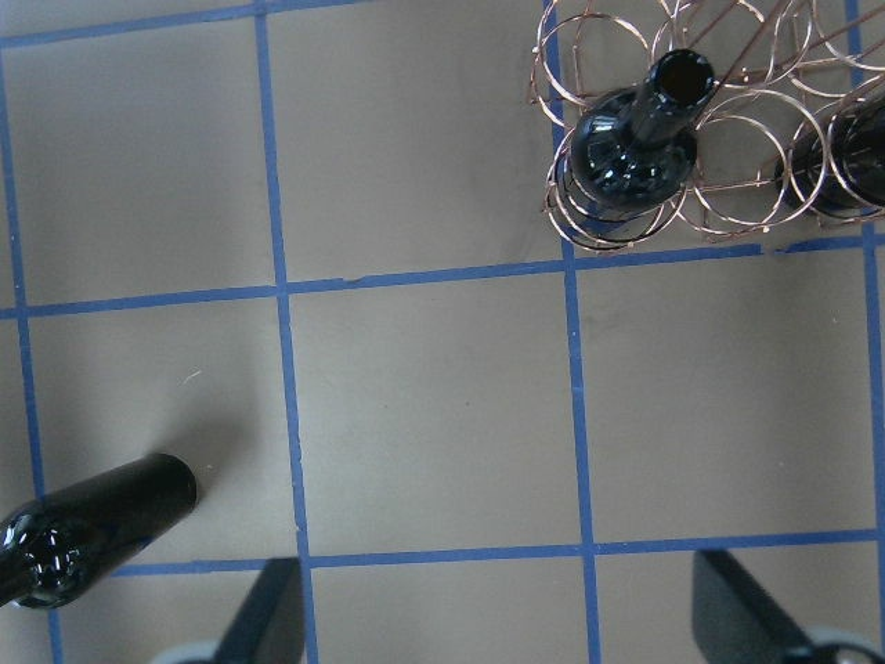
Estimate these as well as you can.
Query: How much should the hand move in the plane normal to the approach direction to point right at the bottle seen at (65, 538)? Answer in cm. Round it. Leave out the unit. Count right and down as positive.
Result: [-26, 10]
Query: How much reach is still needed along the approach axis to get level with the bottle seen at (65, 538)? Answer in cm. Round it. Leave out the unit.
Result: 24
